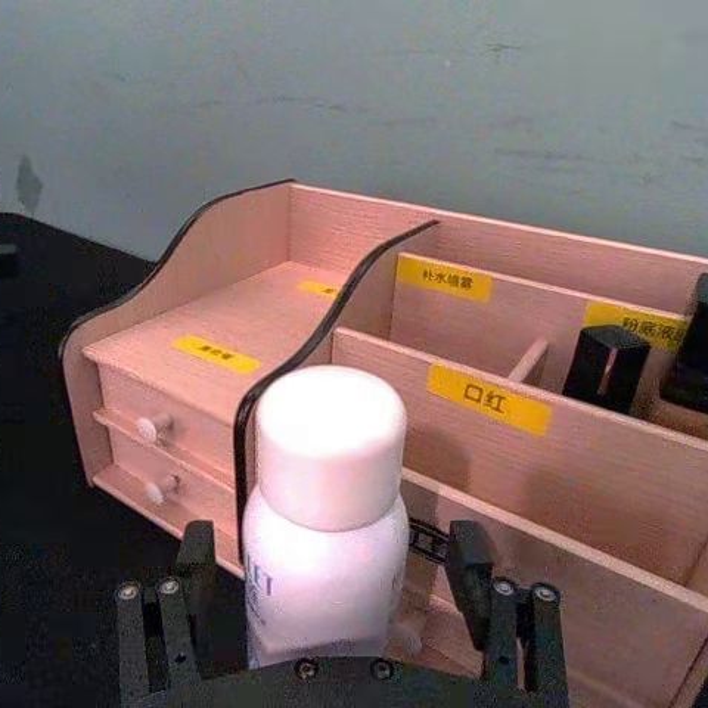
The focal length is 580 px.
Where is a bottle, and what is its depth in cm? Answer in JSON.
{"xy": [326, 531], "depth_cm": 13.5}
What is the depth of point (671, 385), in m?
0.209
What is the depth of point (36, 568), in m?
0.270
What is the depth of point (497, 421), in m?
0.232
